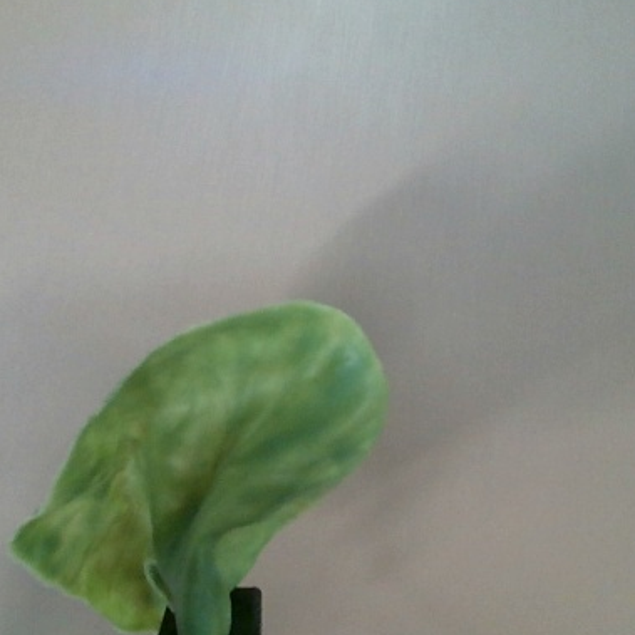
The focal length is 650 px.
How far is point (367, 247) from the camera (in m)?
0.199
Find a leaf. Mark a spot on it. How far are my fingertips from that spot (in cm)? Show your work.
Where the fingertips would meet: pixel (215, 619), depth ≈ 16.4 cm
Leaf: pixel (220, 448), depth ≈ 14.0 cm
Forward = object depth - fingertip depth = 14.0 - 16.4 = -2.4 cm
Right of the fingertips ≈ 0.3 cm
Down from the fingertips ≈ -4.6 cm
Straight-line distance = √(forward² + right² + down²) = √((-2.4)² + 0.3² + (-4.6)²) = 5.2 cm
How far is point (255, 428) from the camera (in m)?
0.140
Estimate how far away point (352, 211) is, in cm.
19.6
